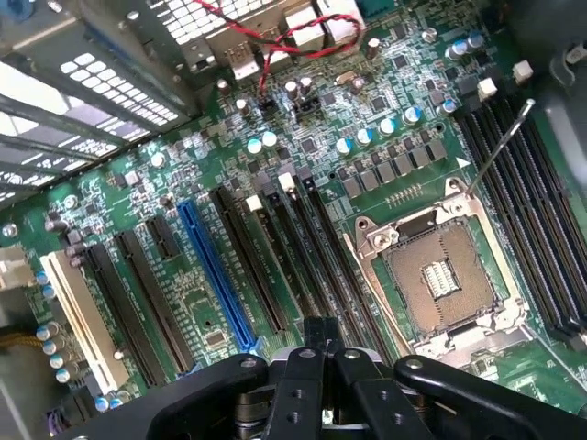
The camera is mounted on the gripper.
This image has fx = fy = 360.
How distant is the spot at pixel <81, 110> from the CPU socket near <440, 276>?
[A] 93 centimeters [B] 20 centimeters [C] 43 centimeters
[B] 20 centimeters
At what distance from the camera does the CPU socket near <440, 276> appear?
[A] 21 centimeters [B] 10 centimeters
[A] 21 centimeters
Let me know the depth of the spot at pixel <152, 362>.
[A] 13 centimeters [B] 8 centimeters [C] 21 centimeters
[C] 21 centimeters
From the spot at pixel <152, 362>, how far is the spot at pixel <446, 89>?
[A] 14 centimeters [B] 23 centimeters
[B] 23 centimeters
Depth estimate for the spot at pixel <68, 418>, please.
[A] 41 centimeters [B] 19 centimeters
[B] 19 centimeters
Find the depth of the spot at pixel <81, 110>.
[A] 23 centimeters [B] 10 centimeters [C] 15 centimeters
[C] 15 centimeters
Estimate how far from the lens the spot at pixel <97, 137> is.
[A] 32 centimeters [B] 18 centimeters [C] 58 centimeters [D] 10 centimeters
[B] 18 centimeters
